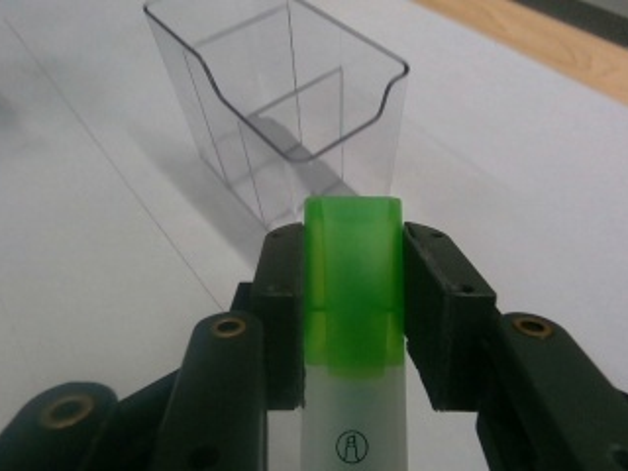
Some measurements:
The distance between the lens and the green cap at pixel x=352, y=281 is 0.084 metres.
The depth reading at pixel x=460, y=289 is 0.073 metres.
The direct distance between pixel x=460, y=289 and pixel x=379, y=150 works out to 0.126 metres.
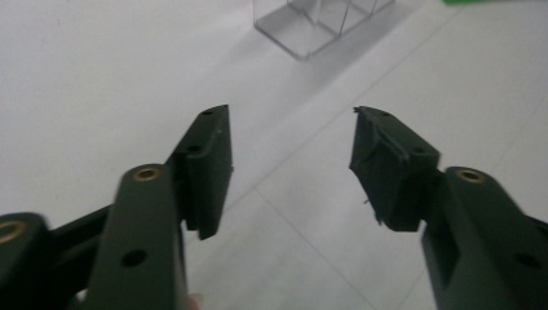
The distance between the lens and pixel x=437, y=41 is 0.223 metres.
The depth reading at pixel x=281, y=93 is 0.194 metres.
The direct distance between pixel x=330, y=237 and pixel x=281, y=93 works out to 0.100 metres.
